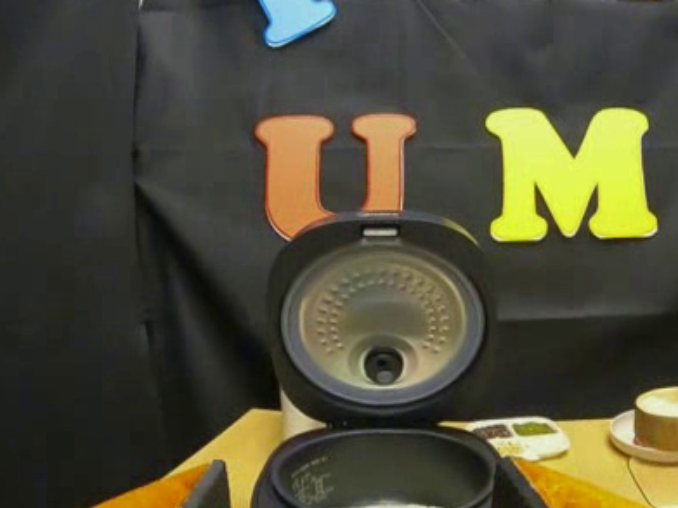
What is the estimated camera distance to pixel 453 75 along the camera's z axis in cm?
98.2

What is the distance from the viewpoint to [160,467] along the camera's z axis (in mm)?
1077

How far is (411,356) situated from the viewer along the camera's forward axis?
54.2 cm

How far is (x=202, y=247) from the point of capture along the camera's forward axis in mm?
1050

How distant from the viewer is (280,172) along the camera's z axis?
103.4 cm

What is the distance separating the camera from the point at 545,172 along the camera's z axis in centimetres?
95.5

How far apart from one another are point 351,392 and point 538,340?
1.779 ft

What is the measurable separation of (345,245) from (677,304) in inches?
29.81

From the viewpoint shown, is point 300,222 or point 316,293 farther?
point 300,222

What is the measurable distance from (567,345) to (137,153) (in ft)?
3.092

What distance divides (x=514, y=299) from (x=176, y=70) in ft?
2.767

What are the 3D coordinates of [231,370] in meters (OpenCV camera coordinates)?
(-0.216, 0.265, 1.076)

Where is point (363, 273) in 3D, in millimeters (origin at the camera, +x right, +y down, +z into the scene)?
(22, 20, 510)

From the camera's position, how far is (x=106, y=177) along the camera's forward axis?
0.992 m

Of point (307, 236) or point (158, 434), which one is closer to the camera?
point (307, 236)

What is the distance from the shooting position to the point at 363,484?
529mm

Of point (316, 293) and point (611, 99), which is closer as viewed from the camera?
point (316, 293)

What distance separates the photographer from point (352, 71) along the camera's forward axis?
1012mm

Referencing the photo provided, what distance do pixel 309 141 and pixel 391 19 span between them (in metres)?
0.321

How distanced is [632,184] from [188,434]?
105.7 cm

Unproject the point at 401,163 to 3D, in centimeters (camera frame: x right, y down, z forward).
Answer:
(11.4, -18.8, 100.1)
